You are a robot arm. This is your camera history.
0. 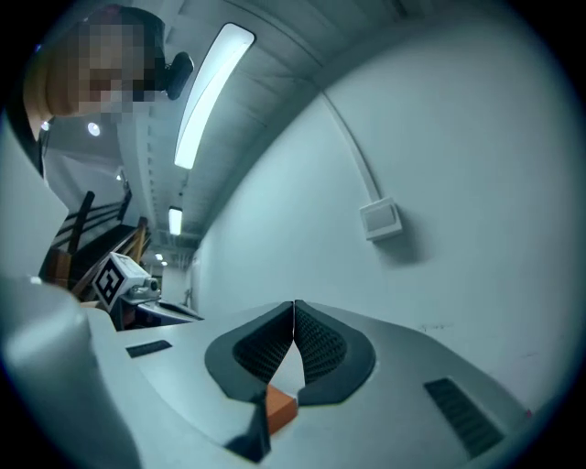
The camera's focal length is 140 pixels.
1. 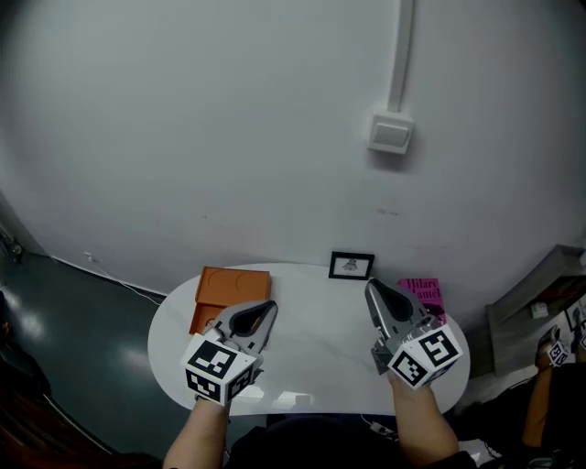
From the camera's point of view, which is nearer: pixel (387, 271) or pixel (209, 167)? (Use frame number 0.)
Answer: pixel (387, 271)
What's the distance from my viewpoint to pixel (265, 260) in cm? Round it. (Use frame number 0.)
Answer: 70 cm
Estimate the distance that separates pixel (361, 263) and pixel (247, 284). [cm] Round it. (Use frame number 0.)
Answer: 69 cm
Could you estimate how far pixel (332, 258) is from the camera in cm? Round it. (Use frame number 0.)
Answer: 42 cm
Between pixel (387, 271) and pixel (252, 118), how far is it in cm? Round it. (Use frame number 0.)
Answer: 153 cm
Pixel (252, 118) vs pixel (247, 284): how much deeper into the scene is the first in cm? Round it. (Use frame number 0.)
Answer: 22 cm
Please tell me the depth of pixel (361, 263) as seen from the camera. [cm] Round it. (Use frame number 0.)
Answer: 35 cm
